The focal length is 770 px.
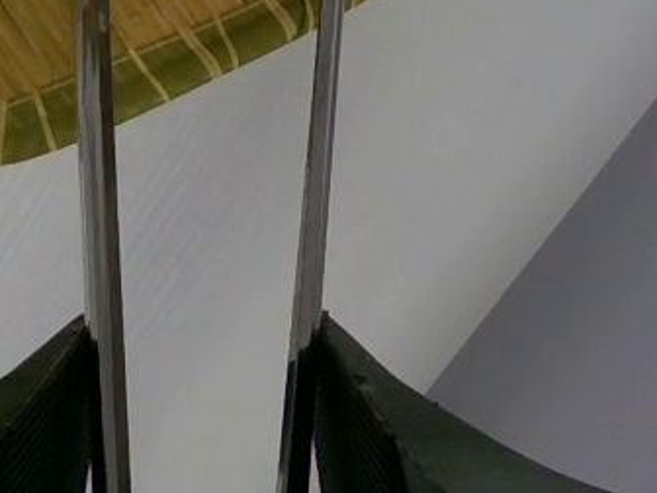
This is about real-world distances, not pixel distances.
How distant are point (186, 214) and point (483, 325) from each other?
0.643ft

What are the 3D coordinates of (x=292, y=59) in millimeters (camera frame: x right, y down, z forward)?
(-13, -66, 269)

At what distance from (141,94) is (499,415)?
293 mm

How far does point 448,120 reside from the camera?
12.78 inches

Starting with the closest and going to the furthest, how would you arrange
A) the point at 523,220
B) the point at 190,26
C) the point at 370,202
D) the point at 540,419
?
the point at 190,26, the point at 370,202, the point at 523,220, the point at 540,419

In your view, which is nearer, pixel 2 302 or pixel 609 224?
pixel 2 302

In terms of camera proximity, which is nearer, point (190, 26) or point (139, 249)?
point (190, 26)

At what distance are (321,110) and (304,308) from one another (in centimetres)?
8.8

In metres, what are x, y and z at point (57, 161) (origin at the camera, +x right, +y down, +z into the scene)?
(-0.087, -0.027, 0.236)

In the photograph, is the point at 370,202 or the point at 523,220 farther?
the point at 523,220

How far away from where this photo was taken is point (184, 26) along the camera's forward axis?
212 mm

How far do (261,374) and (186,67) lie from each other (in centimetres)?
16.3

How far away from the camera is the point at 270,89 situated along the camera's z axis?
0.885 feet

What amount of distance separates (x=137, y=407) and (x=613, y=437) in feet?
0.758

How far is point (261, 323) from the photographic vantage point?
12.61 inches

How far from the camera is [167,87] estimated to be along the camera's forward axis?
0.688ft

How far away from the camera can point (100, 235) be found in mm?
255

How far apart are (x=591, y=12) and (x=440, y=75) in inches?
3.22

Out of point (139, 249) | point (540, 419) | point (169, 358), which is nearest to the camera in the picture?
point (139, 249)

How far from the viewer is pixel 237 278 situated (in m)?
0.302

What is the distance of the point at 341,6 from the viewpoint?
22.7 cm

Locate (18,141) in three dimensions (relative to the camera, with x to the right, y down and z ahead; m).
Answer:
(-0.083, -0.028, 0.196)

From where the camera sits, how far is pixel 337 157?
0.301 metres
